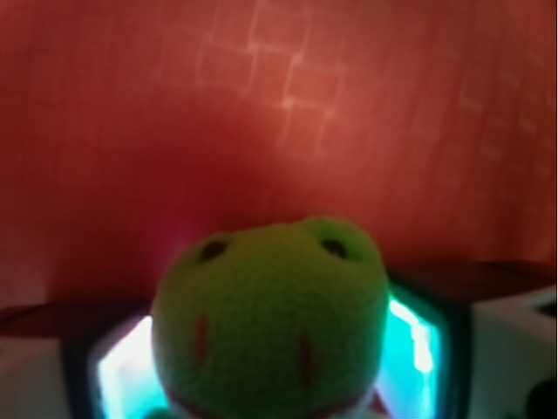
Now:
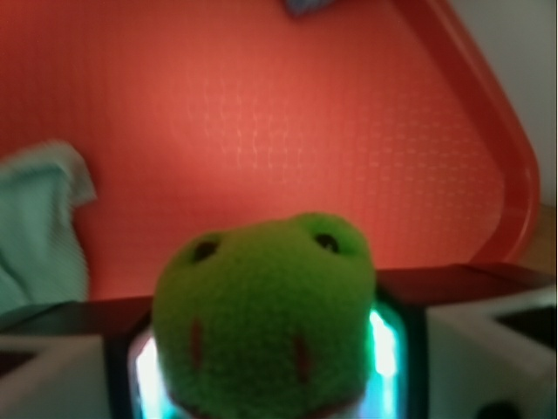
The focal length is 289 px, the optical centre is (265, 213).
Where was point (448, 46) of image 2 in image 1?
out of view
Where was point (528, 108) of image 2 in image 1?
out of view
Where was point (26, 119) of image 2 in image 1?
out of view
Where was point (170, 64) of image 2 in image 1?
out of view
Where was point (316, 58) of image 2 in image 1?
out of view
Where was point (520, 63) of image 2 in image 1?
out of view
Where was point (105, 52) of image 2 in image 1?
out of view
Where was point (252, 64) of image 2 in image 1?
out of view
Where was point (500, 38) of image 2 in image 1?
out of view
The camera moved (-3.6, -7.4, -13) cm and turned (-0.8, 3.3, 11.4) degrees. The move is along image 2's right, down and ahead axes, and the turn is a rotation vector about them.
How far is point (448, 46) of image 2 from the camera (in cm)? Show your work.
Match in image 1: out of view, so can't triangulate
Estimated depth ≈ 15.1 cm
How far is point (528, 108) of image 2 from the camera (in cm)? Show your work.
Match in image 1: out of view, so can't triangulate
Estimated depth ≈ 15.7 cm
